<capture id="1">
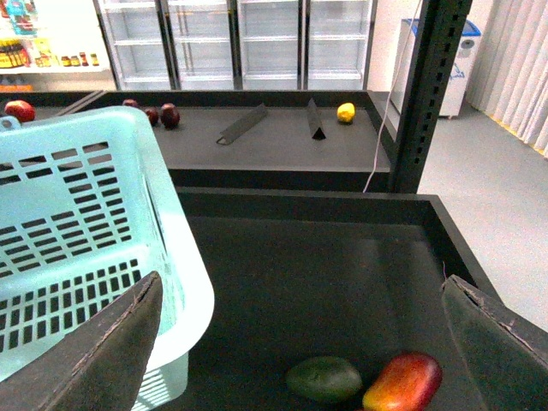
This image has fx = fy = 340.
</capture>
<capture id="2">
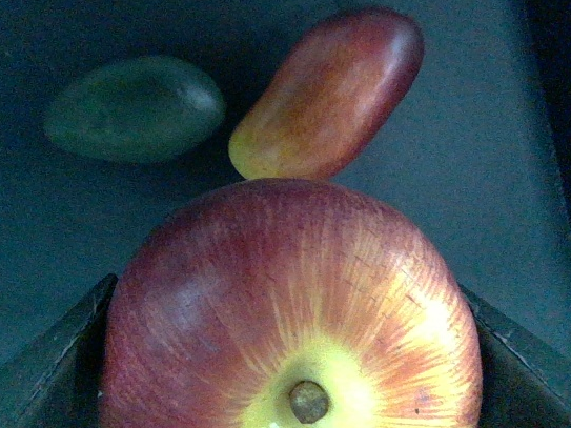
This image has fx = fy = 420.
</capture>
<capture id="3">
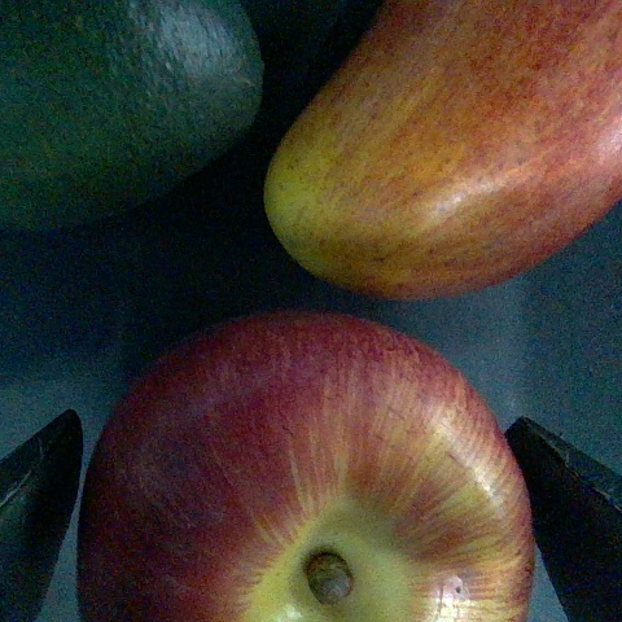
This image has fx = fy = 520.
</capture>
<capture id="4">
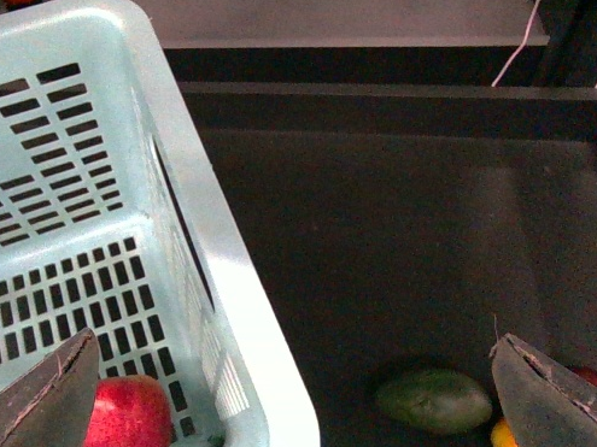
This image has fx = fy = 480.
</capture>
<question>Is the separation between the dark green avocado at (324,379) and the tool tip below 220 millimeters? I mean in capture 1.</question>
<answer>no</answer>
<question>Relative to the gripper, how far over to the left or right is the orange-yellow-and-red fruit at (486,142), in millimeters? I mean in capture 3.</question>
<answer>30 millimeters to the right</answer>
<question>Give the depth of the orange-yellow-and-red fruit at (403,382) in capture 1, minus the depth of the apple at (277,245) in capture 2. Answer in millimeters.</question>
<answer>364 millimeters</answer>
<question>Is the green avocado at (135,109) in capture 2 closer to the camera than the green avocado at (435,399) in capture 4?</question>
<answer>yes</answer>
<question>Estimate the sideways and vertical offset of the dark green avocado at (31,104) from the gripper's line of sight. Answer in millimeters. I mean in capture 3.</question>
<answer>42 millimeters to the left; 59 millimeters up</answer>
